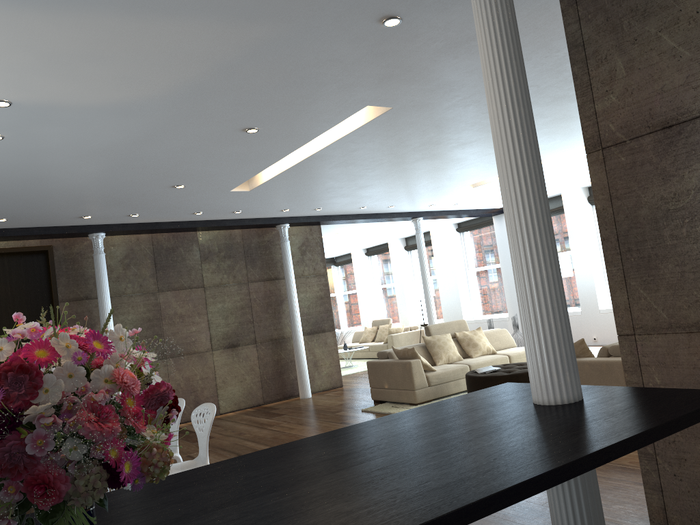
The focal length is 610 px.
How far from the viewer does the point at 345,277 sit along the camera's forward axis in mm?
19041

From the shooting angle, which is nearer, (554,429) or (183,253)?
(554,429)

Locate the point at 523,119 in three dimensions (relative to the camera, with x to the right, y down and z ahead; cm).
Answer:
(63, -52, 222)

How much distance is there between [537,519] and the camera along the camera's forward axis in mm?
3546

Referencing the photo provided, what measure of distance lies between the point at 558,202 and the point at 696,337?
31.8ft

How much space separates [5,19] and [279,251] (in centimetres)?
750

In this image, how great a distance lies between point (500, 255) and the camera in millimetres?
13195

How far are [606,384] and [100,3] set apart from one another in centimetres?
488

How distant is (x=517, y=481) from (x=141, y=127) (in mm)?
4221

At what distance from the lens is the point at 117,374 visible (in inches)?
52.2

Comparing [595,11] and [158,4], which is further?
[595,11]

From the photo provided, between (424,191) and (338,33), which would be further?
(424,191)

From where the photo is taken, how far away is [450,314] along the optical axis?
14.6 m

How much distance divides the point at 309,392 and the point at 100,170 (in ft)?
17.8

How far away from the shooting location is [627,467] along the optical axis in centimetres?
424

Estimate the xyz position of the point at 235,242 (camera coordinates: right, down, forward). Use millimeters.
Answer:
(-1878, -331, 9944)

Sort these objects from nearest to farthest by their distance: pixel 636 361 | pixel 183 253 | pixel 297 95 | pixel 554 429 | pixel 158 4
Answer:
pixel 554 429 → pixel 158 4 → pixel 636 361 → pixel 297 95 → pixel 183 253

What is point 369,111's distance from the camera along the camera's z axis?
5.43 metres

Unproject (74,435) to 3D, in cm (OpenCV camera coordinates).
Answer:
(-57, 36, 125)

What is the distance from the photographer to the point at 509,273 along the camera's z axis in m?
13.0

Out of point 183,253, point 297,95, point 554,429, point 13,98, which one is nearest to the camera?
point 554,429

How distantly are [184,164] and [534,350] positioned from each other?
15.1ft

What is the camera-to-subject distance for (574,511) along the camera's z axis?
2112 millimetres
